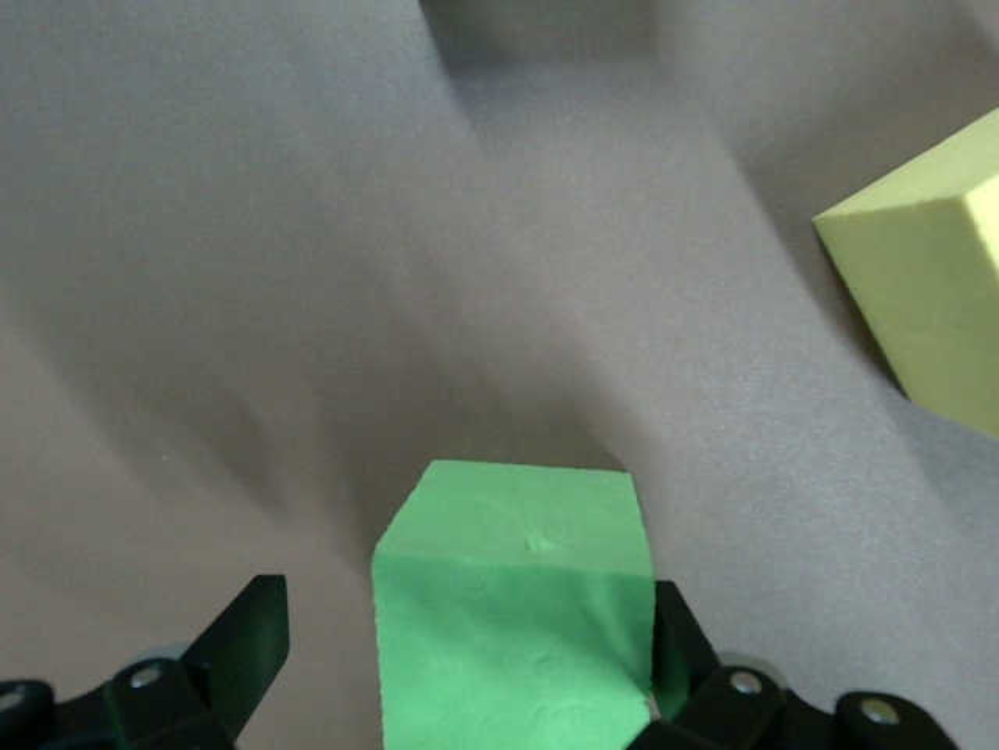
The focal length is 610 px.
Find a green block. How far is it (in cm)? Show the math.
Location: (515, 586)
Edges: (376, 605), (653, 605)
Size in the image = 653 - 376 = 277 px
Actual size ≈ 5.5 cm
Depth = focal length * actual size / size in the image = 610 * 5.5 / 277 = 12.1 cm
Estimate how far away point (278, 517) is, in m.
0.19
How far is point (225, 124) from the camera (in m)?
0.17
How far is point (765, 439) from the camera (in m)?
0.17
